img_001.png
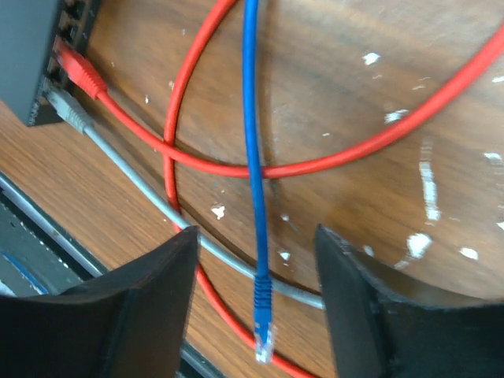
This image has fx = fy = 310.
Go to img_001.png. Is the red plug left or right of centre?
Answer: Left
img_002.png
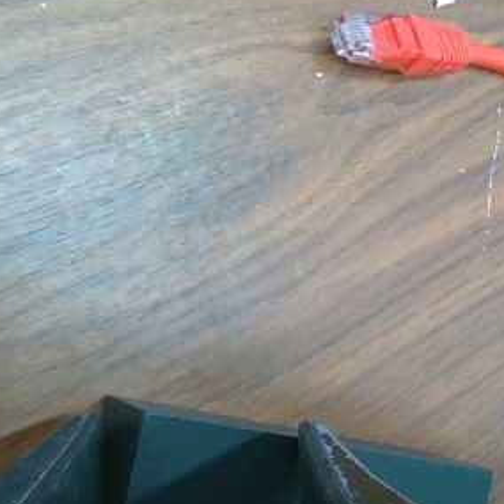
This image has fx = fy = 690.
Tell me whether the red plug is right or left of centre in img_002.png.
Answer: Right
